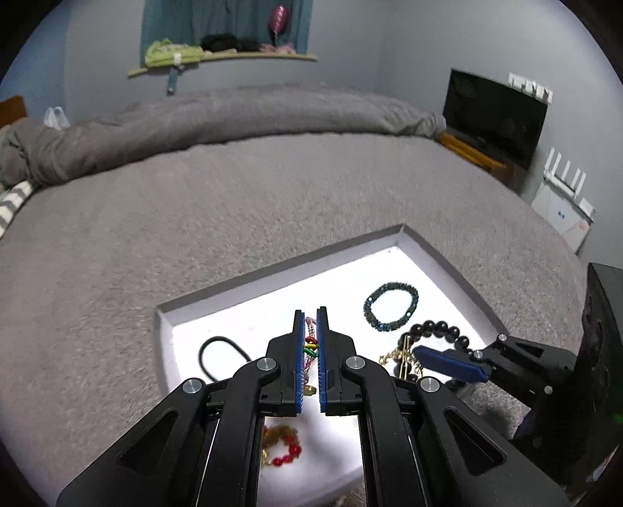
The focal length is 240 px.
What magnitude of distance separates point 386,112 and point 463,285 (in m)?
0.734

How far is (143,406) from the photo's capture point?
0.135 m

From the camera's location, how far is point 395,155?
57.6 cm

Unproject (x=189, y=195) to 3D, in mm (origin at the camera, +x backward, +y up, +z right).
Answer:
(-361, 106, -208)

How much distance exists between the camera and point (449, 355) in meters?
0.133

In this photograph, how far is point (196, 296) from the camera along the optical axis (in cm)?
19.2

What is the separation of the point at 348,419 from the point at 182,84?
2152 millimetres

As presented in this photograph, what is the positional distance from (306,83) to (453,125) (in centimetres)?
97.9

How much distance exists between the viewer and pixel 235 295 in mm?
214

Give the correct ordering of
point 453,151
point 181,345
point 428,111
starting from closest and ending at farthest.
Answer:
1. point 181,345
2. point 428,111
3. point 453,151

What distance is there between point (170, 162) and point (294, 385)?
0.569m

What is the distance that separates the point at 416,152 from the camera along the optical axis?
0.628 meters

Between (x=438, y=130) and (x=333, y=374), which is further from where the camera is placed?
(x=438, y=130)

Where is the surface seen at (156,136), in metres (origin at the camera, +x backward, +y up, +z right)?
(-0.464, 0.312, -0.398)

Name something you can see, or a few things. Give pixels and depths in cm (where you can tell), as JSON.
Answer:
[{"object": "pink beaded chain", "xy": [310, 343]}, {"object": "tray", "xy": [272, 273], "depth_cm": 22.2}]

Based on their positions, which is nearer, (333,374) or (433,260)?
(333,374)

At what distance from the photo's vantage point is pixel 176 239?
0.930 ft

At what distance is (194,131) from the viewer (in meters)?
0.503
